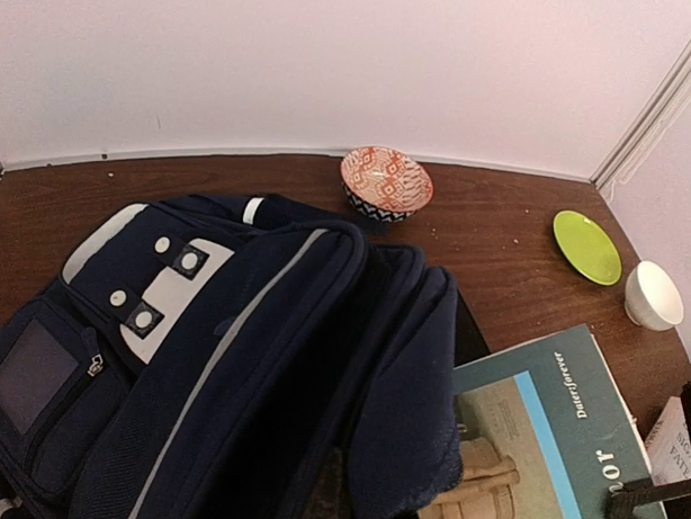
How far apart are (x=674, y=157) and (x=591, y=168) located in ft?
0.650

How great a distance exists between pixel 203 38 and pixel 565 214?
0.612 meters

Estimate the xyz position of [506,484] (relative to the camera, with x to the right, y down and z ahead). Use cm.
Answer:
(9.3, 13.0, 17.9)

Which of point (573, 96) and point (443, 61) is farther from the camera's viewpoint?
point (573, 96)

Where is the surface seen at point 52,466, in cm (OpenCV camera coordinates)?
(-21.6, 14.9, 19.1)

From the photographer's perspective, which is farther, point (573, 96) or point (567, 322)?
point (573, 96)

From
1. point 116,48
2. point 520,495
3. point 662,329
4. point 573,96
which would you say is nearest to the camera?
point 520,495

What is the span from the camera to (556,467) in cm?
17.6

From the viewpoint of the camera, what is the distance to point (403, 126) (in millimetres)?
555

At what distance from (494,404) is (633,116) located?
2.411ft

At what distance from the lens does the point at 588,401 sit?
0.635ft

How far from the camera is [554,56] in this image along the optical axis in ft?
1.546

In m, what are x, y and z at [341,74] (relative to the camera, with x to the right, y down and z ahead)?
(-0.006, -0.248, 0.468)

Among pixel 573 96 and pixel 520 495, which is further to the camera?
pixel 573 96

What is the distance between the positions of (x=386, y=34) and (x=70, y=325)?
47.7 cm

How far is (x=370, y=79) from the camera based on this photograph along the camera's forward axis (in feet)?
1.575

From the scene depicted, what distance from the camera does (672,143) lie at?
1.780 feet

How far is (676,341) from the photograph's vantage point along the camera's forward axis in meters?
0.486

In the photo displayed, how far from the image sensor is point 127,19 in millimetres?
337

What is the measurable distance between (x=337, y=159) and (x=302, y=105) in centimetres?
9.4

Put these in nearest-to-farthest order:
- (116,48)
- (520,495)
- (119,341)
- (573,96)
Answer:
(520,495), (119,341), (116,48), (573,96)

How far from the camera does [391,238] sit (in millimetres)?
474

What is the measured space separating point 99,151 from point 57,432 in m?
0.421
